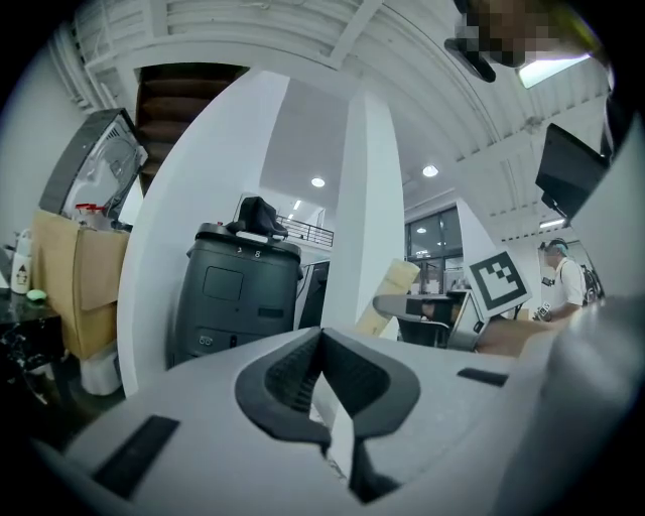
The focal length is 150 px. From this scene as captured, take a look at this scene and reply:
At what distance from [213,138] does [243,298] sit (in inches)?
34.58

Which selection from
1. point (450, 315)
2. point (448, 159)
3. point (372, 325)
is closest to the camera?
point (450, 315)

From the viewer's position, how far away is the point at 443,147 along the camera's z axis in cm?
307.3

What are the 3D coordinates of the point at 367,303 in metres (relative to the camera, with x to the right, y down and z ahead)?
(0.139, 0.145, 0.440)

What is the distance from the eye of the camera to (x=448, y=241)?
4673mm

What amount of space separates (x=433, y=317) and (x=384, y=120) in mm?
1061

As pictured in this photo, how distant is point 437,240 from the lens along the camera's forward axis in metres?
5.09

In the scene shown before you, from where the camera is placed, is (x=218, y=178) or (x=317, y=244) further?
(x=317, y=244)

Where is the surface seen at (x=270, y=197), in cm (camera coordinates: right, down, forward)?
(-206.7, -241.0, 577.1)

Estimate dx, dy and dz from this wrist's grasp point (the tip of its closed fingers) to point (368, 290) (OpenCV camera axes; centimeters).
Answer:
(13.6, 5.3, 33.9)

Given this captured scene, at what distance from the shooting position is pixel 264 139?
188.1 cm

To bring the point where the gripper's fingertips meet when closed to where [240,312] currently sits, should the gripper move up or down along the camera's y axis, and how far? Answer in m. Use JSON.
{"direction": "down", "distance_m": 0.182}

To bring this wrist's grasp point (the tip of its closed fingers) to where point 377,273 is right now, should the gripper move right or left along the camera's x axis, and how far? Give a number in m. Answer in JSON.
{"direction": "right", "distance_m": 0.172}

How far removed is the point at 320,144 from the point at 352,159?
4489 mm

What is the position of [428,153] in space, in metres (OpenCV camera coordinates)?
(3.182, -3.050, 3.441)

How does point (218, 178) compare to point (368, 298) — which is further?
point (218, 178)

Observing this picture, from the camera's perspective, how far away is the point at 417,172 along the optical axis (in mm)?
4227

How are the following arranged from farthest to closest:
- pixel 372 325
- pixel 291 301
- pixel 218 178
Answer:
pixel 218 178
pixel 291 301
pixel 372 325

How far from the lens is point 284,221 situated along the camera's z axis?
19.925ft

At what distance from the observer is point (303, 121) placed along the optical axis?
3426mm

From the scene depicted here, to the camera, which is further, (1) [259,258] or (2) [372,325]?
(1) [259,258]

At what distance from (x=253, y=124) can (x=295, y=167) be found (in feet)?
13.76

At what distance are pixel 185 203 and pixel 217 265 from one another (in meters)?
0.40

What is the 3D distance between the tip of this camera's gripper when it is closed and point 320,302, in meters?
0.86

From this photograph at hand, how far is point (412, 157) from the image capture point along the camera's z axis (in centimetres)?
375.8

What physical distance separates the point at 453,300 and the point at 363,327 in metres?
0.12

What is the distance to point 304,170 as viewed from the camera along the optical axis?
5.01 meters
